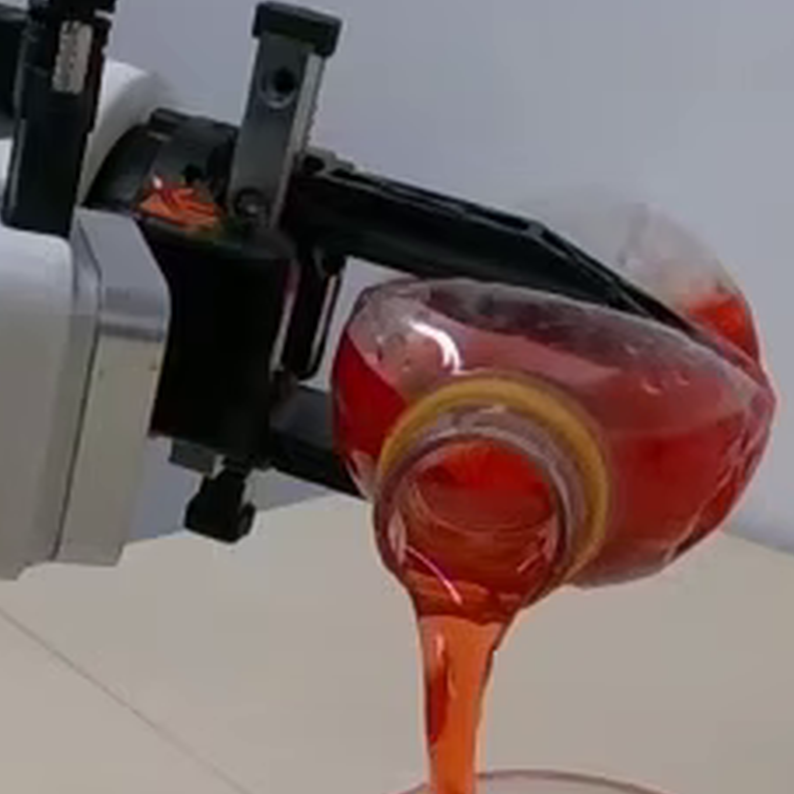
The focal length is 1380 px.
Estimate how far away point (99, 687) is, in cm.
61.3
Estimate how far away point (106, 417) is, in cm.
20.0
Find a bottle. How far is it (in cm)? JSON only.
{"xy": [536, 438], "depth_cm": 18.4}
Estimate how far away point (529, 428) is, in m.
0.18
